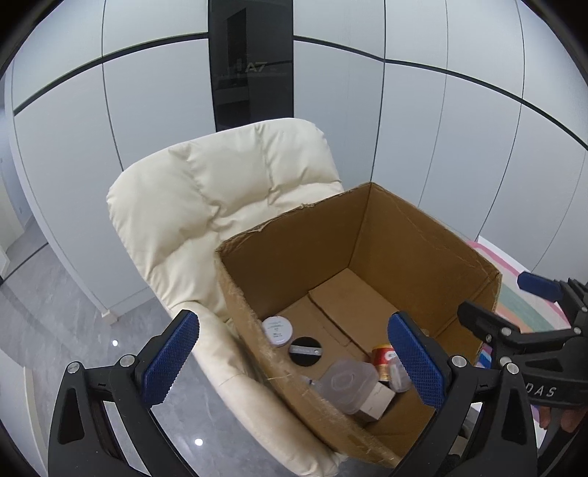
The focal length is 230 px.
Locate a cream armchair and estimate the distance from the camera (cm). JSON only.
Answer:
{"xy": [205, 190], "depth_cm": 39.3}

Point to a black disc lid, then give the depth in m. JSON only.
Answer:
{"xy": [305, 352], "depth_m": 0.349}

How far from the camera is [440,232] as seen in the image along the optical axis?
11.70 inches

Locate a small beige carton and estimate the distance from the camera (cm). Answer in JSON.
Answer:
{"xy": [376, 401], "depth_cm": 24.9}

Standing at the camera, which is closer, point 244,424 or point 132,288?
point 244,424

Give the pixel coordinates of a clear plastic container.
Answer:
(347, 383)

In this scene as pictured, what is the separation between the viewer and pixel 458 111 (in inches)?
32.78

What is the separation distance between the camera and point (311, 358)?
1.136 feet

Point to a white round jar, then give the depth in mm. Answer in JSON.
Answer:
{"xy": [277, 331], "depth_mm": 372}

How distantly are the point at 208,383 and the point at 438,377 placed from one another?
2.757ft

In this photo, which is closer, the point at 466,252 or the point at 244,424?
the point at 244,424

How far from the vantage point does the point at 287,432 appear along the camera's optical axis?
18.4cm

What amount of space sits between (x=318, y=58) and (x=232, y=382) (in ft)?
3.93

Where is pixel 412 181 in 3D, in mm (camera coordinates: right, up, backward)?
(807, 446, -1321)

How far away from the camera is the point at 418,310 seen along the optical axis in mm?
386

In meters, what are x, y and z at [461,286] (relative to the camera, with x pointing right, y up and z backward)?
(0.275, -0.064, -0.290)

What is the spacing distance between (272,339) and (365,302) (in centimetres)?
20.6

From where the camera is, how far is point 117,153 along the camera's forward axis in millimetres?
536

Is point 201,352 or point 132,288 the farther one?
point 132,288

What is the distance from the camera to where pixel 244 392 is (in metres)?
0.21

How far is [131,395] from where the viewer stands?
4.4cm

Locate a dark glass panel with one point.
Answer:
(251, 61)

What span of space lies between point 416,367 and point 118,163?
0.87 m
